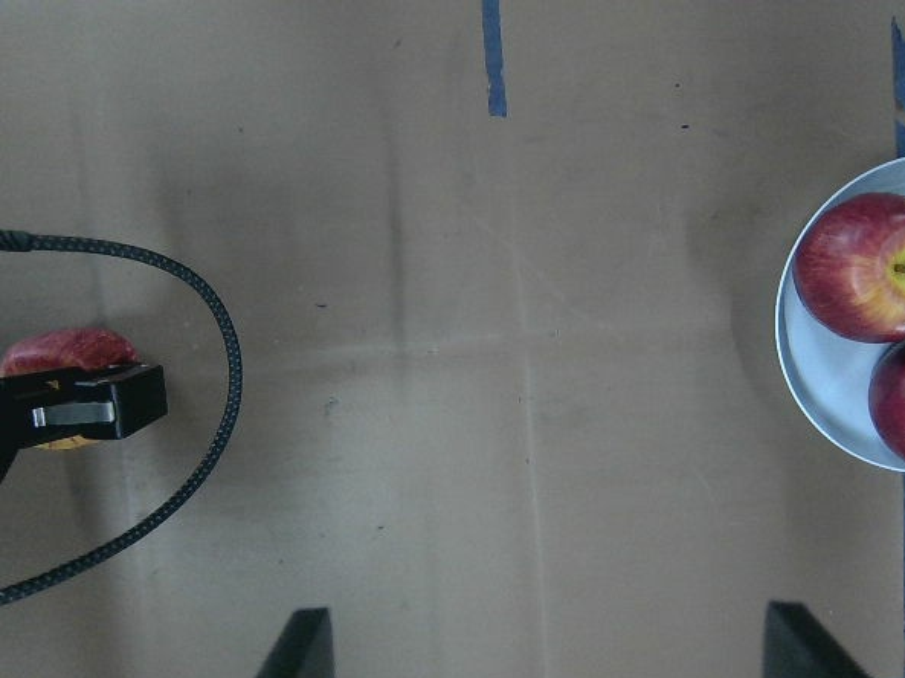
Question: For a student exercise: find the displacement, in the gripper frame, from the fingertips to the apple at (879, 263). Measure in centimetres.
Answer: 17.9 to the right, 8.7 up and 20.1 forward

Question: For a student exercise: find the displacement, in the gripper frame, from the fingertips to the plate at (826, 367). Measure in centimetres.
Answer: 18.3 to the right, 2.9 up and 26.1 forward

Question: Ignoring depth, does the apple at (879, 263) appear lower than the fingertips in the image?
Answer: no

